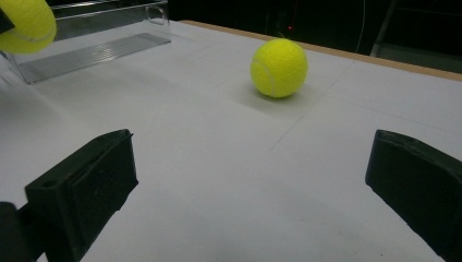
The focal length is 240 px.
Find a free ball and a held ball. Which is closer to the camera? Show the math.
Free ball: at (279, 68), depth ≈ 24.8 cm
Held ball: at (24, 24), depth ≈ 20.9 cm
Comparison: 20.9 < 24.8
Closer: held ball
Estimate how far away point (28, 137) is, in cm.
22.8
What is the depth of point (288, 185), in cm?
18.1
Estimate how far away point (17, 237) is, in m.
0.047
